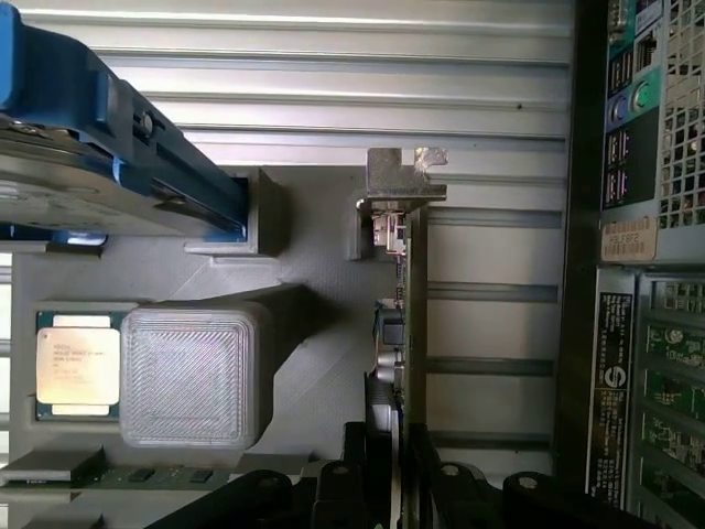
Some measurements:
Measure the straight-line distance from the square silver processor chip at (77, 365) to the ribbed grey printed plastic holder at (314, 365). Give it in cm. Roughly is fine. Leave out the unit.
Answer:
11
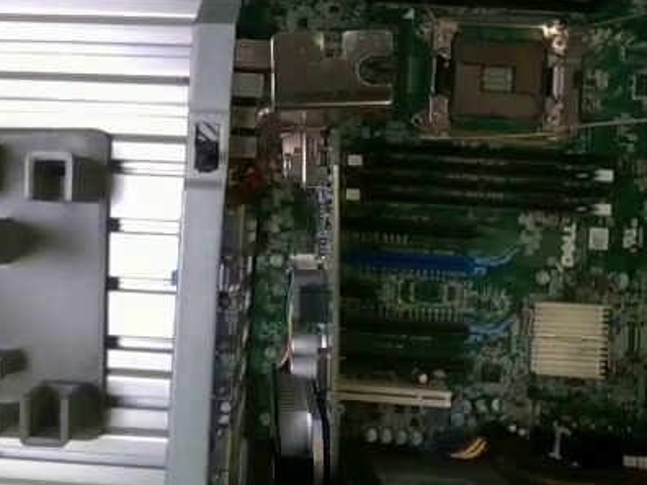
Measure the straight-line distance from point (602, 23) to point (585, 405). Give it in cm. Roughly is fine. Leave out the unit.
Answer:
23
